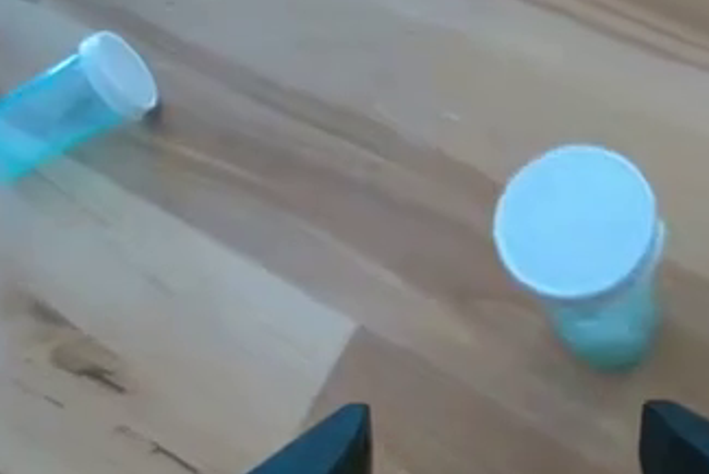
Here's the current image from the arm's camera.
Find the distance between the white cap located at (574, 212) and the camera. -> 11.2 cm
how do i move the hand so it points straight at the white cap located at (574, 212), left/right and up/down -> Right 0.9 cm, then up 3.1 cm
